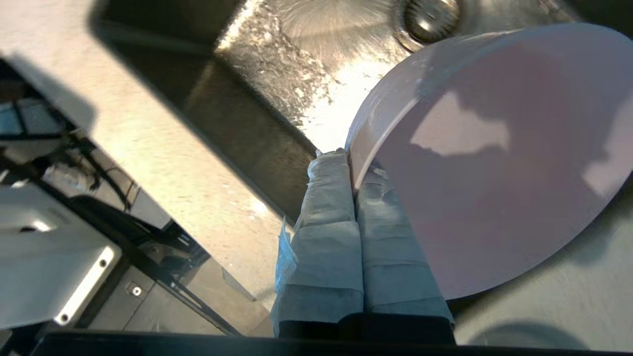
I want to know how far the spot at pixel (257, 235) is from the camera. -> 35.1 centimeters.
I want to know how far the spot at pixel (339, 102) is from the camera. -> 51.2 centimeters.
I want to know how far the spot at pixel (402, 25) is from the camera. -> 47.5 centimeters.
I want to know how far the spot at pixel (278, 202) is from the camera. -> 34.7 centimeters.
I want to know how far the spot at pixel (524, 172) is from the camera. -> 18.2 centimeters.
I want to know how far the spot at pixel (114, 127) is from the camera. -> 35.3 centimeters.
